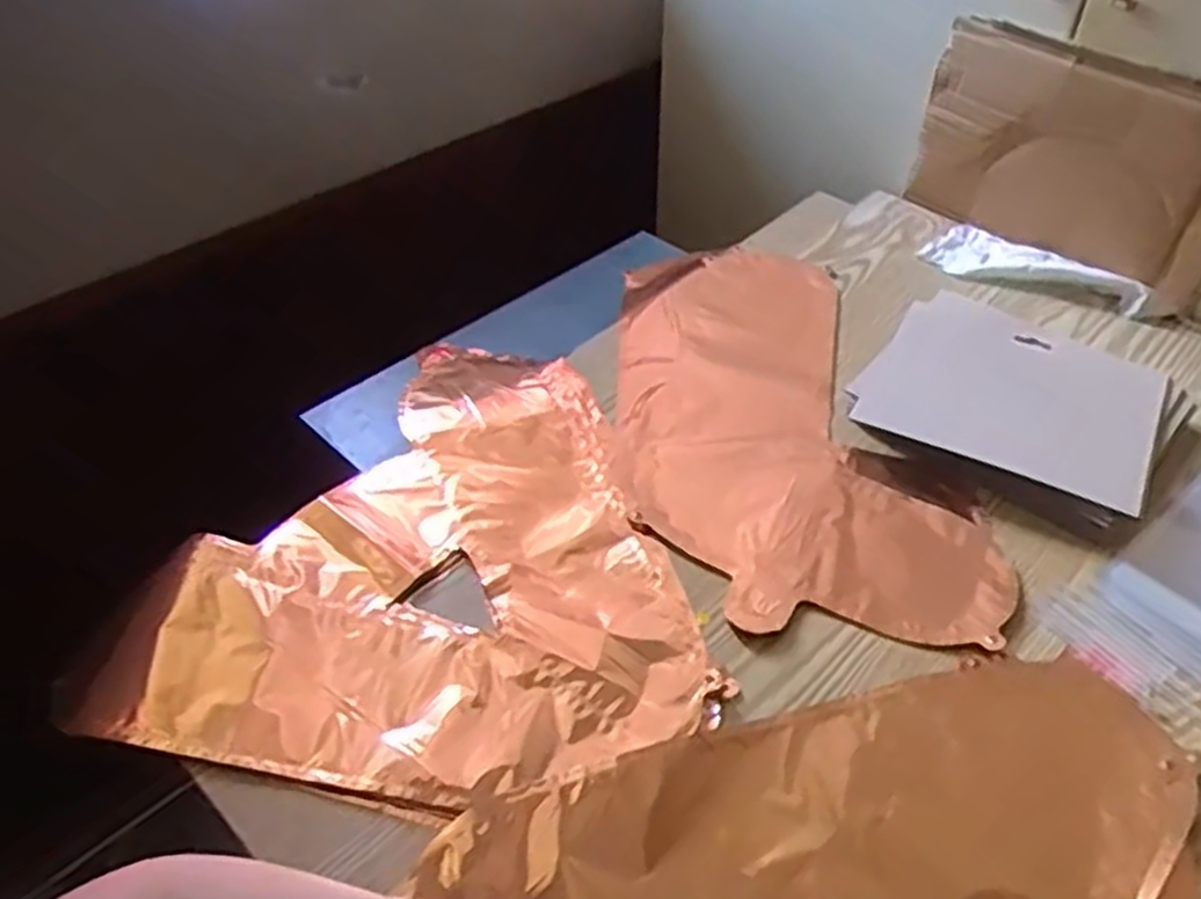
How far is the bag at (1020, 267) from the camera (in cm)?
81.5
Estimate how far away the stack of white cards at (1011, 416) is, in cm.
67.2
